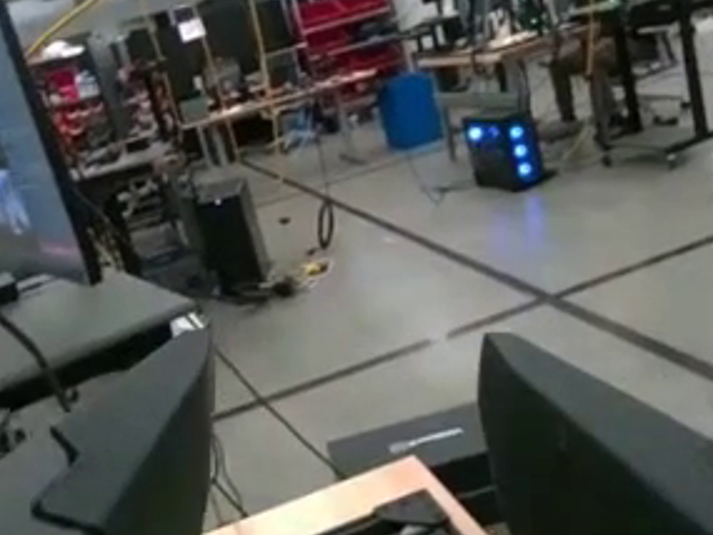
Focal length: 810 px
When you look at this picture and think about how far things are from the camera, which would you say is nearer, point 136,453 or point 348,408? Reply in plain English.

Out of point 136,453 and point 348,408, closest to the camera is point 136,453.

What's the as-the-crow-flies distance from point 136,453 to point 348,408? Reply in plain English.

The distance separating point 136,453 and point 348,408 is roughly 2.95 m.

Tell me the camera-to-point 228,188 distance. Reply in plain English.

Point 228,188 appears at a camera distance of 4.33 m.

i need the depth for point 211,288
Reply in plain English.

Point 211,288 lies at roughly 4.45 m from the camera.

